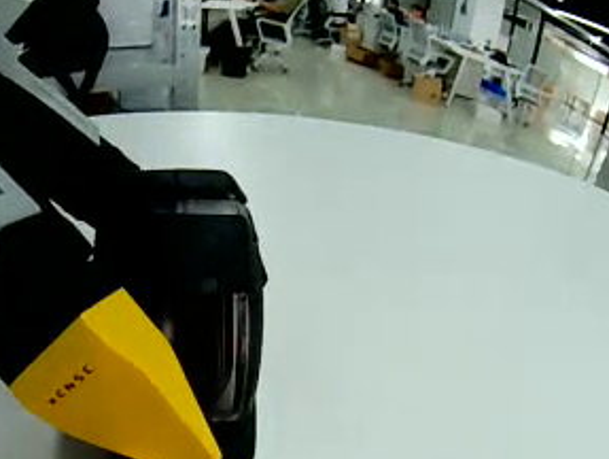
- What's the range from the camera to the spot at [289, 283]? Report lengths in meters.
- 0.244 meters
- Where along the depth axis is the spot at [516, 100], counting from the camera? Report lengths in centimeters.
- 454.7 centimeters
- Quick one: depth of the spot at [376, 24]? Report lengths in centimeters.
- 493.9 centimeters
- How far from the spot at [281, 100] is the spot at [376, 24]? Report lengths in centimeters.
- 238.2 centimeters
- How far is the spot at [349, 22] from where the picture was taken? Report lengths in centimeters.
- 523.1 centimeters
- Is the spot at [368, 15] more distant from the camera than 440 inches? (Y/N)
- N
